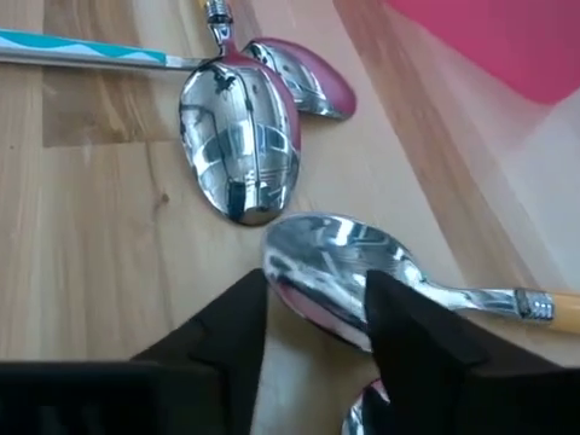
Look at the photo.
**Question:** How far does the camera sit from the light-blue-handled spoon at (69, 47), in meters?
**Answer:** 0.134 m

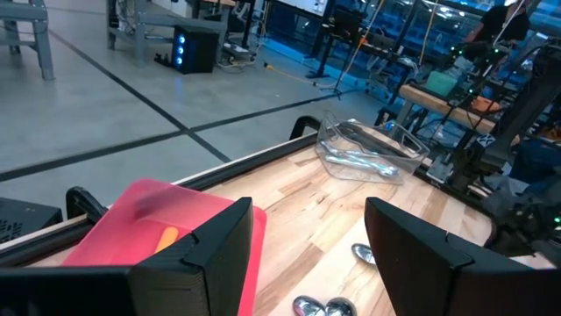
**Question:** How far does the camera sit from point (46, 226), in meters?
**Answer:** 0.656 m

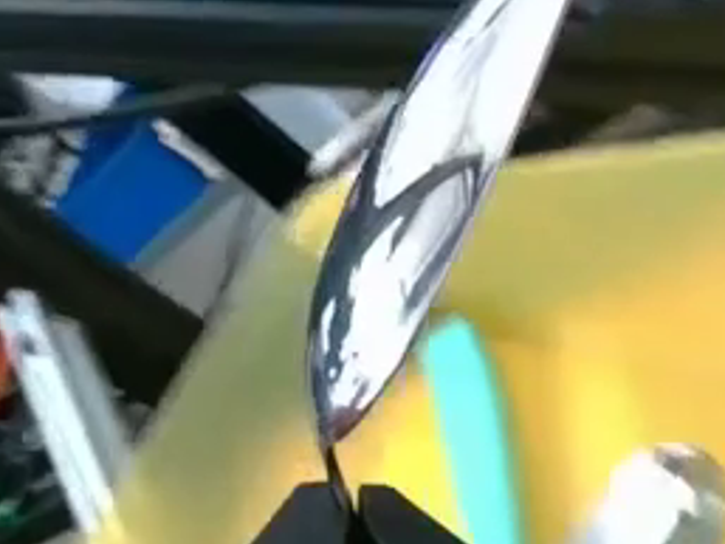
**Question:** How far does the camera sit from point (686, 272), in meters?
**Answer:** 0.194 m

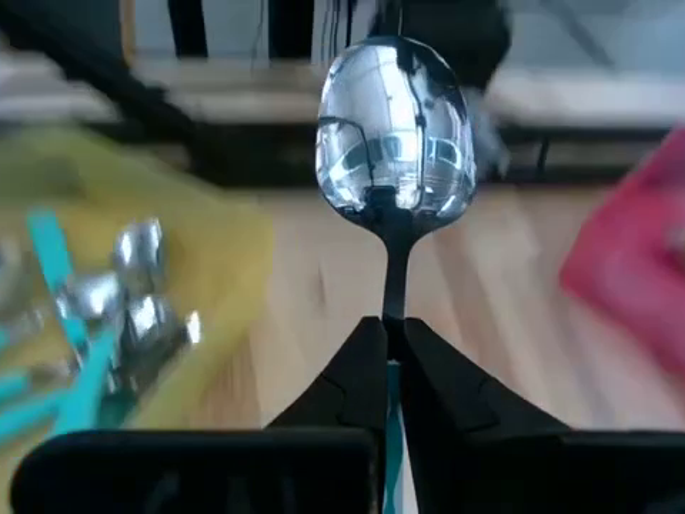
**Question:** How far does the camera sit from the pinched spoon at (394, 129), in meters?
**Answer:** 0.103 m

